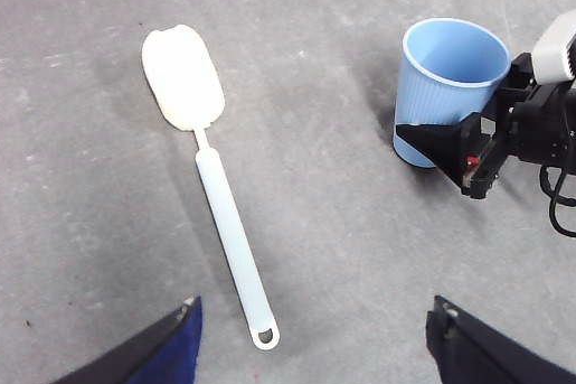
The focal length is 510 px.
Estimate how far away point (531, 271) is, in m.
0.444
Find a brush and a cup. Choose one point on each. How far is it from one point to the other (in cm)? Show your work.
Brush: at (225, 212), depth ≈ 39.0 cm
Cup: at (455, 54), depth ≈ 42.9 cm
Difference in the image plane ≈ 23.0 cm
Depth difference = 42.9 - 39.0 = 3.9 cm
Total distance = √(difference in the image plane² + depth difference²) = √(23.0² + 3.9²) = 23.3 cm
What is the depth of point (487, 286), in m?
0.429
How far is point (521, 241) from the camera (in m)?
0.457
